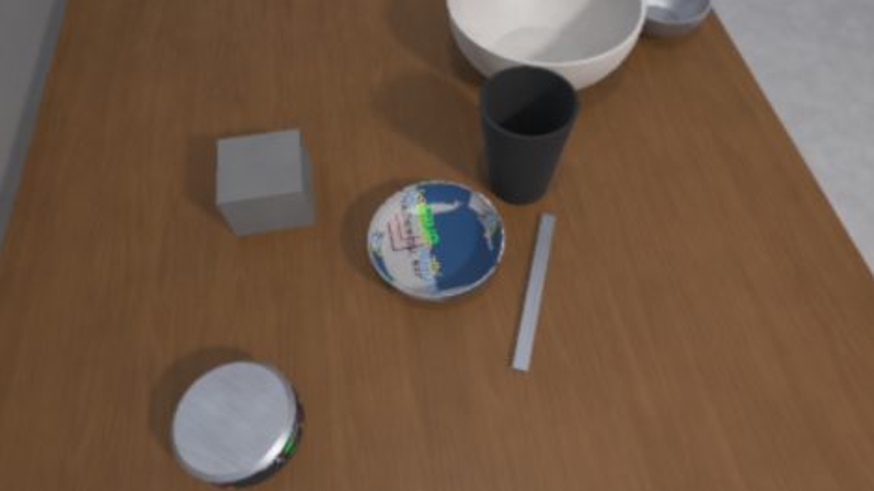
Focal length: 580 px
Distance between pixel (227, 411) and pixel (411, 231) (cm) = 20.5
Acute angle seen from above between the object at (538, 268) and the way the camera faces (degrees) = 18
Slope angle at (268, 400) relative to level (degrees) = 0
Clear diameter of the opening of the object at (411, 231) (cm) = 11.0
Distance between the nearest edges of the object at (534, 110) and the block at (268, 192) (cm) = 15.6
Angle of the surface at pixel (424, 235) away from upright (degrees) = 90
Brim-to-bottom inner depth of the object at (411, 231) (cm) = 2.3
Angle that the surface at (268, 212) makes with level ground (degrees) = 90
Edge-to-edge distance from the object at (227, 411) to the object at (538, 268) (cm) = 16.1
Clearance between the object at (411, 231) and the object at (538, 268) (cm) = 3.2
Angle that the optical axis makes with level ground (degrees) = 59
